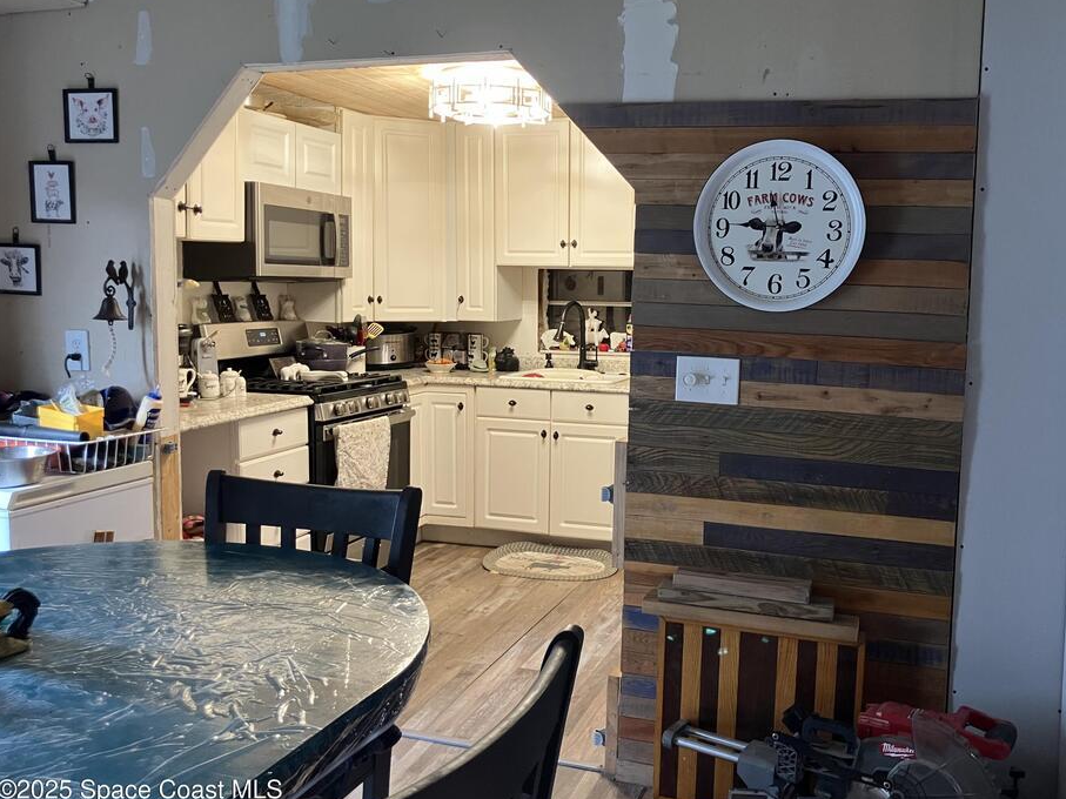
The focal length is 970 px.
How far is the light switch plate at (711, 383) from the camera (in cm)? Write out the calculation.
Opposite edges: (674, 380), (739, 380)
Real size: about 17.1 cm
Size in pixels = 739 - 674 = 65 px
Distance = focal length * real size / size in pixels = 970 * 17.1 / 65 = 255.2 cm
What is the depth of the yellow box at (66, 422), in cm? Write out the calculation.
Opposite edges: (37, 420), (104, 422)
Real size: about 21.3 cm
Size in pixels = sqrt((104 - 37)^2 + (422 - 420)^2) = 67 px
Distance = focal length * real size / size in pixels = 970 * 21.3 / 67 = 308.4 cm
